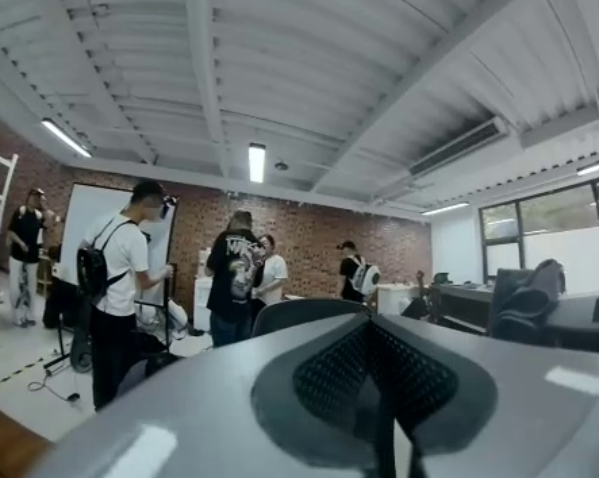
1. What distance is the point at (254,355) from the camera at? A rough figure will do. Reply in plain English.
Approximately 8 centimetres.
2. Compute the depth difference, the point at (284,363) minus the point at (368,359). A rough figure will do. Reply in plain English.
Depth difference is -3 centimetres.
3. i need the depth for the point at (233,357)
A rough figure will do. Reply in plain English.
Roughly 8 centimetres.
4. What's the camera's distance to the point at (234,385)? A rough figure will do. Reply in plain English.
It's 6 centimetres away.
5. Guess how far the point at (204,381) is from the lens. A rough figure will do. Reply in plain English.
6 centimetres or so.
